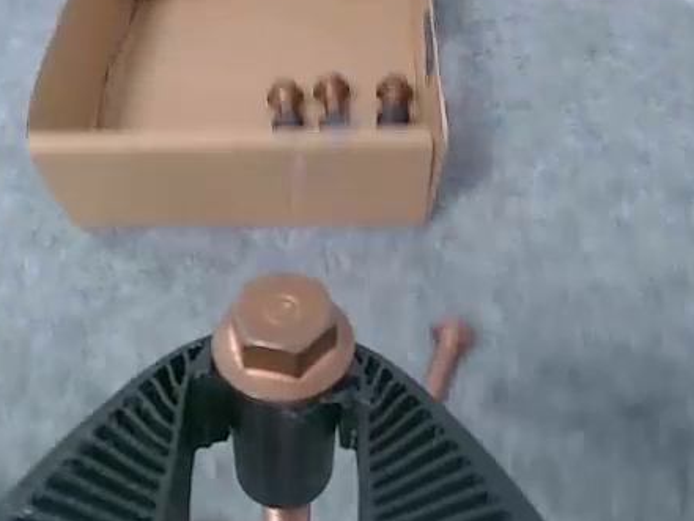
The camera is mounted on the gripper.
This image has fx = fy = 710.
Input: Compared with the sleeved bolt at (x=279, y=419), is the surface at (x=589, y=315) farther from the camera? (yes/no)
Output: Yes.
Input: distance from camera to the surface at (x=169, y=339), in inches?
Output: 13.3 in, roughly.
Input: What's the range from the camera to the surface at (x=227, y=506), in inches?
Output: Roughly 11.8 in from the viewpoint.
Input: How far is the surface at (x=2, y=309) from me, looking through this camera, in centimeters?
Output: Its depth is about 34.9 cm.
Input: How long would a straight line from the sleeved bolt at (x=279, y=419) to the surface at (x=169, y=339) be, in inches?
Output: Looks like 9.2 in.
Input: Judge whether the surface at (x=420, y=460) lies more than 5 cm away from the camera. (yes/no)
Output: Yes.
